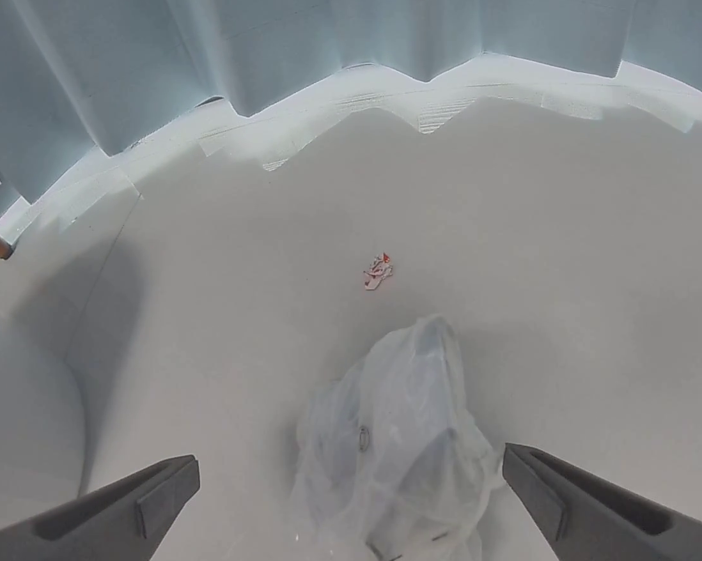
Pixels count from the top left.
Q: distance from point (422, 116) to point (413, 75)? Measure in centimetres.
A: It comes to 5.5 cm.
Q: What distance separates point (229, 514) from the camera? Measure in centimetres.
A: Looks like 14.5 cm.
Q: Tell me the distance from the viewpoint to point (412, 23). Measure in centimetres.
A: I'd estimate 30.3 cm.
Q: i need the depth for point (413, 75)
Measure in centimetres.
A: Point (413, 75) sits about 34.2 cm away.
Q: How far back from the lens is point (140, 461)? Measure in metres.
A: It's about 0.169 m away.
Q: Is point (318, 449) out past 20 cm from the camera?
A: no
